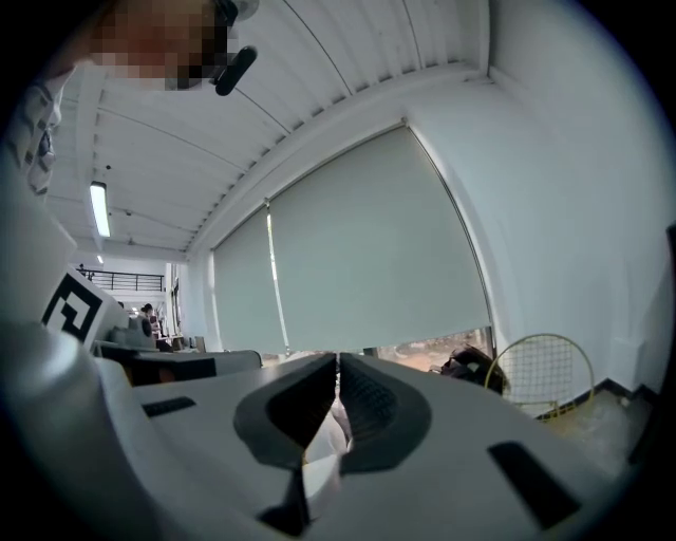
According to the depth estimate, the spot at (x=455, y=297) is 0.845 m from the camera.
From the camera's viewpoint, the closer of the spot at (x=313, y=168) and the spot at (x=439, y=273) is the spot at (x=439, y=273).
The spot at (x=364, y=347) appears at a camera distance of 1.103 m.
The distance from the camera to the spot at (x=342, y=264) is 1.229 m.
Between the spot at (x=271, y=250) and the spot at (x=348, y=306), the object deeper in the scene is the spot at (x=271, y=250).
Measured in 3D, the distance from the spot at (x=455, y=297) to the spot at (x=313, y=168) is 1.659 m.
